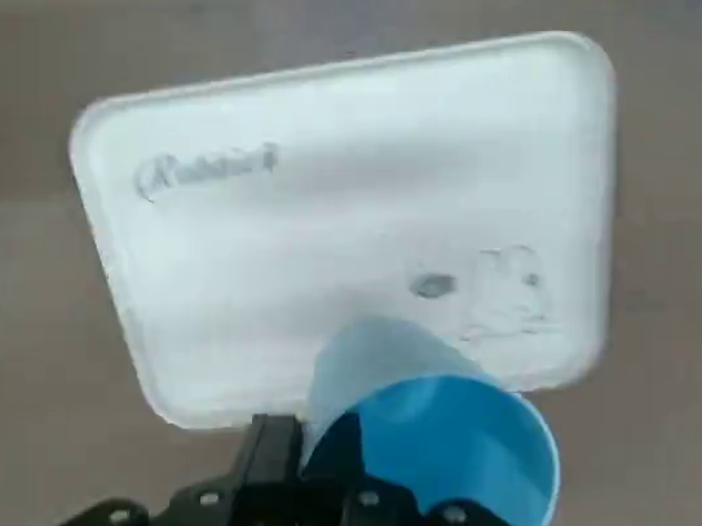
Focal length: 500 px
The distance from the camera to the white tray at x=309, y=241 is 32 cm.
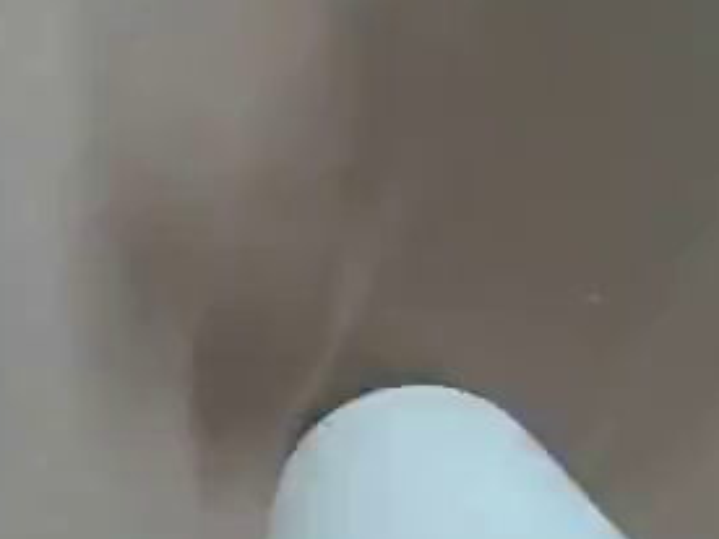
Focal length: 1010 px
The distance from the camera to point x=188, y=19 is 18 cm.
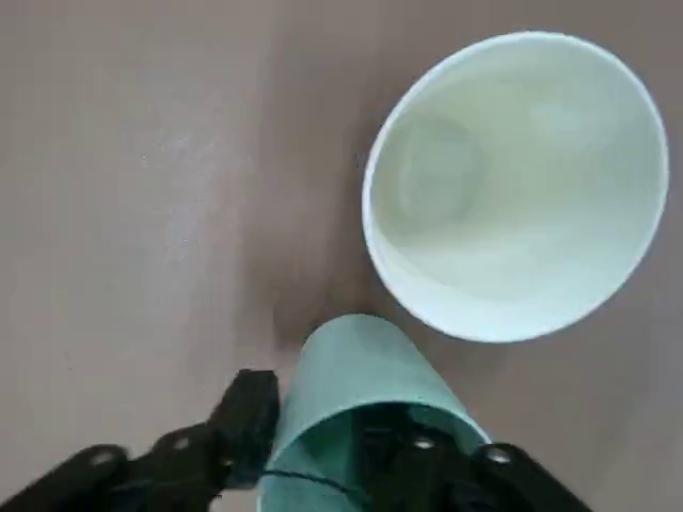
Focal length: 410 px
The distance from the camera to the white cup at x=519, y=187 is 16 cm.
